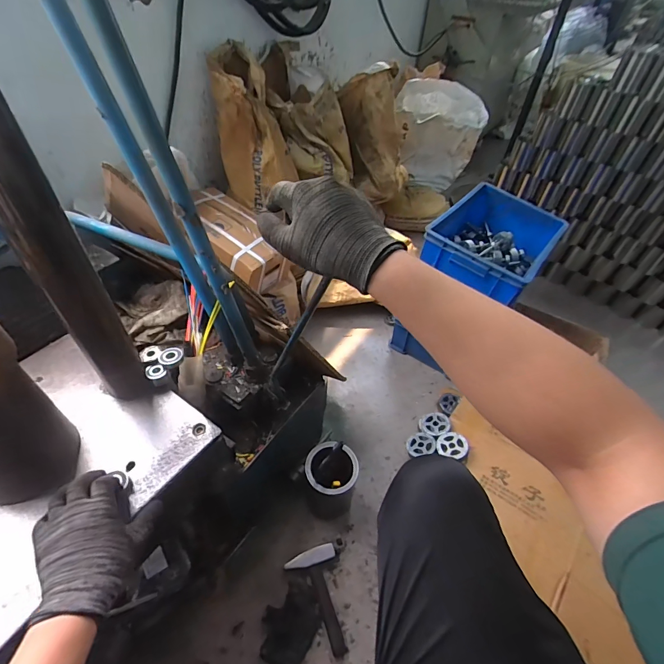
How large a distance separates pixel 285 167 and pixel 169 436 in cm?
103.0

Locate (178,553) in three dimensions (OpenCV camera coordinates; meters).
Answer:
(-0.329, 0.473, 0.794)

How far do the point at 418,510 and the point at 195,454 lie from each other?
330 millimetres

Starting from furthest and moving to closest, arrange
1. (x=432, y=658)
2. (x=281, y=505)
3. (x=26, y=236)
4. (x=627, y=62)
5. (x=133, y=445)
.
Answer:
(x=627, y=62) > (x=281, y=505) > (x=133, y=445) > (x=432, y=658) > (x=26, y=236)

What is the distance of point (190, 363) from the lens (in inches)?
27.25

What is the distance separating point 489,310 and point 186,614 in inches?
33.58

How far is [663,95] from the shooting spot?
1.099 metres

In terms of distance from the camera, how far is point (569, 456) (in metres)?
0.296

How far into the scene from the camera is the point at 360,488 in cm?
98.3

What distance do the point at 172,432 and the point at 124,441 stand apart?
0.073 metres

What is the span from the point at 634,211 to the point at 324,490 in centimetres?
140.9

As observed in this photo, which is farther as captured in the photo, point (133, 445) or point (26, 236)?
point (133, 445)

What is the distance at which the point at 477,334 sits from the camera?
31.3 centimetres

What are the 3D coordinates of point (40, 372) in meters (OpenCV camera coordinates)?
(-0.505, 0.071, 0.643)

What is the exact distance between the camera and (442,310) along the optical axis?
320 millimetres

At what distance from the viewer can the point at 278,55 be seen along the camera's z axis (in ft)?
4.351

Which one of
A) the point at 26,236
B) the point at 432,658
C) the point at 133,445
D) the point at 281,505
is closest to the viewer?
the point at 26,236

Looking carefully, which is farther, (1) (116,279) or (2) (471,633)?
(1) (116,279)

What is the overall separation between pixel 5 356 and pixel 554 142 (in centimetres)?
167.3

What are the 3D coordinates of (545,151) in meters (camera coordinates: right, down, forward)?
(0.802, -0.678, 1.393)

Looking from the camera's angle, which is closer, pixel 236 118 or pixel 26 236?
pixel 26 236

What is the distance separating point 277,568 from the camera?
0.829m

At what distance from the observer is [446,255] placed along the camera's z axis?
3.254ft
